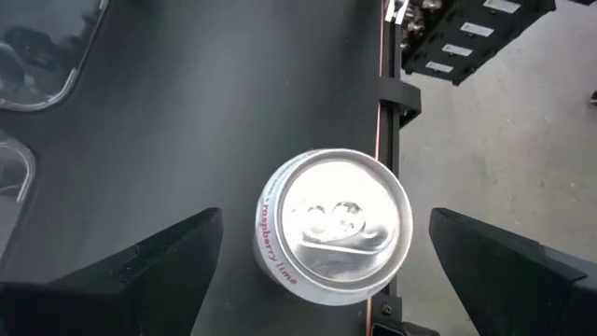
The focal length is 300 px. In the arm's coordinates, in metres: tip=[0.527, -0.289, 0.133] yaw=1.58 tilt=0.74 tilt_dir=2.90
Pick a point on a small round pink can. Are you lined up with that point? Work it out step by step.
Small round pink can: pixel (335, 227)
Going straight down, the gripper lands at: (326, 226)
Error right in the picture ≈ 0.004 m
Error up in the picture ≈ -0.001 m
Picture right, in the arm's axes = (cos(yaw), sin(yaw)) = (cos(1.58), sin(1.58)) = (-0.009, 1.000)
Picture up, in the arm's axes = (-sin(yaw), cos(yaw)) = (-1.000, -0.009)
Move = error right * picture right + error up * picture up = 0.004 * (-0.009, 1.000) + (-0.001) * (-1.000, -0.009) = (0.001, 0.004) m
New position = tip + move = (0.527, -0.289) + (0.001, 0.004) = (0.528, -0.285) m
Length of the move = sqrt(0.001^2 + 0.004^2) = 0.004 m
Lined up (within 0.02 m)? 0.004 < 0.02, so yes
